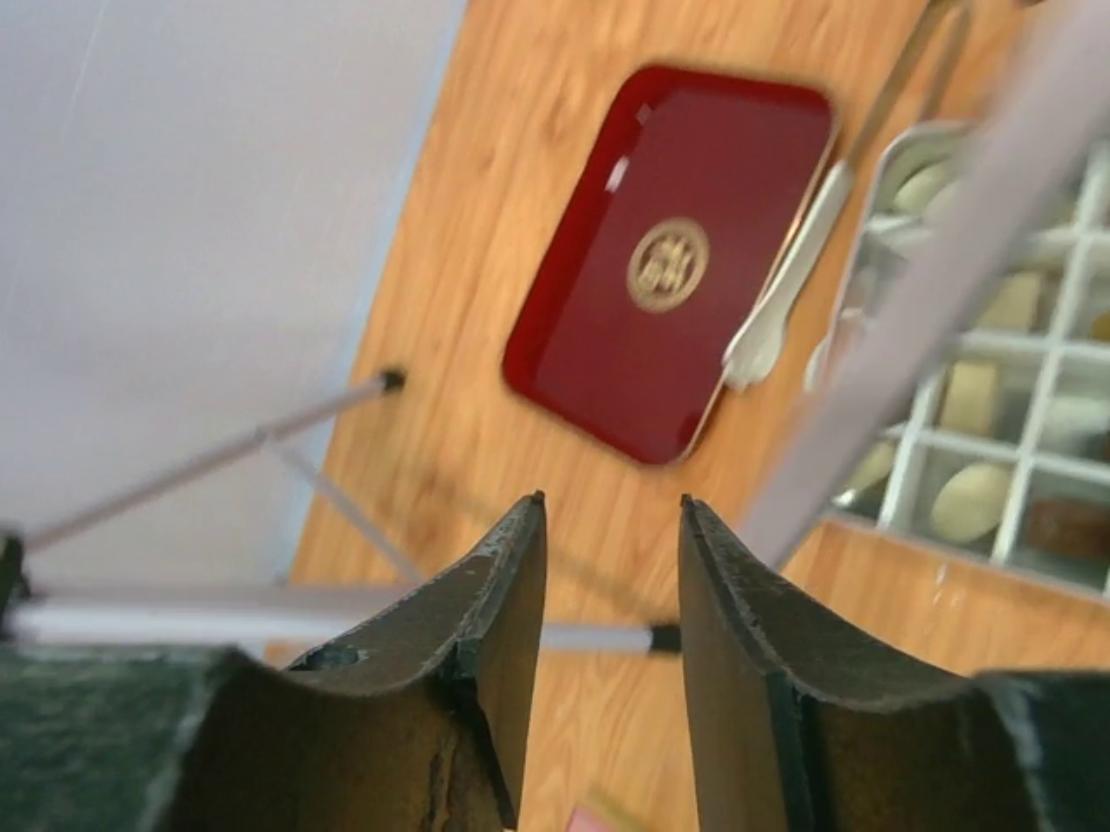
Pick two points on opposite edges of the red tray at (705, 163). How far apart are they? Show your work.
True size ≈ 24.1 cm
Edge pixels: (586, 430), (742, 78)
Size in the image = sqrt((742 - 586)^2 + (430 - 78)^2) = 385 px
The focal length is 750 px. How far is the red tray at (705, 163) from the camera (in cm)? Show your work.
Distance = focal length * true size / size in the image = 750 * 24.1 / 385 = 46.9 cm
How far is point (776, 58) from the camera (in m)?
0.454
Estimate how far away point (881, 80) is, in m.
0.413
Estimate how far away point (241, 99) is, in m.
0.530
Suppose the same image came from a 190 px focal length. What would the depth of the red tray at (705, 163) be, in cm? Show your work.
Distance = focal length * true size / size in the image = 190 * 24.1 / 385 = 11.9 cm
